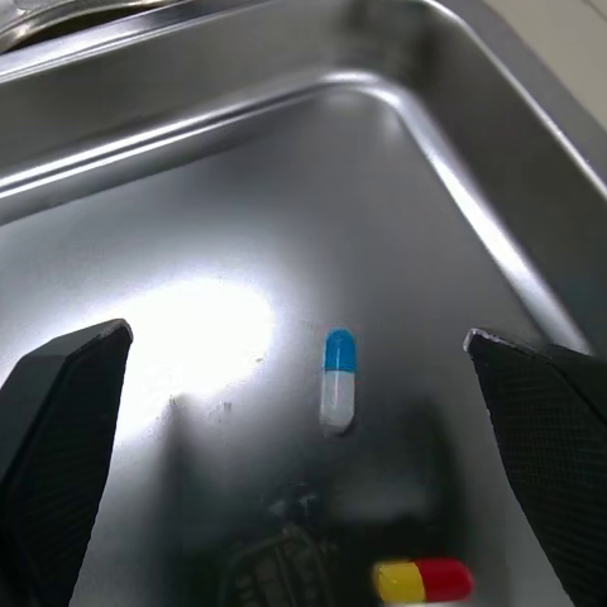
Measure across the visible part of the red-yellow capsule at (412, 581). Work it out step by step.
Actual size ≈ 2.0 cm
Edge pixels: (373, 583), (472, 578)
Apparent size = √((472 − 373)² + (583 − 578)²) = 99 px
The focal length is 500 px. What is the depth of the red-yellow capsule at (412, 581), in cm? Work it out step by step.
Depth = focal length × actual size / apparent size = 500 × 2.0 / 99 = 10.1 cm
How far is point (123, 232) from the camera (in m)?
0.149
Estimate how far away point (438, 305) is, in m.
0.134
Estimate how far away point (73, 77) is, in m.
0.141
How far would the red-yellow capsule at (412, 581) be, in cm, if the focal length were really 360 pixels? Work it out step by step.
Depth = focal length × actual size / apparent size = 360 × 2.0 / 99 = 7.3 cm
